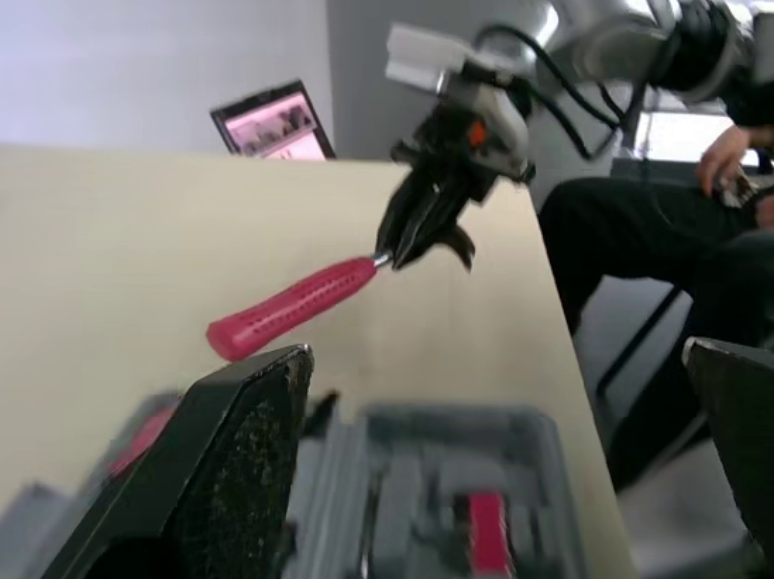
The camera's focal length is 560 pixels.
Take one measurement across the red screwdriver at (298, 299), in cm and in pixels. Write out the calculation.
Physical size ≈ 1.9 cm
Edge pixels: (292, 285), (308, 318)
Size in pixels = √((308 - 292)² + (318 - 285)²) = 37 px
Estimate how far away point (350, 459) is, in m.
0.29
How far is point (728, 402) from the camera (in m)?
0.09
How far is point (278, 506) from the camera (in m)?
0.08
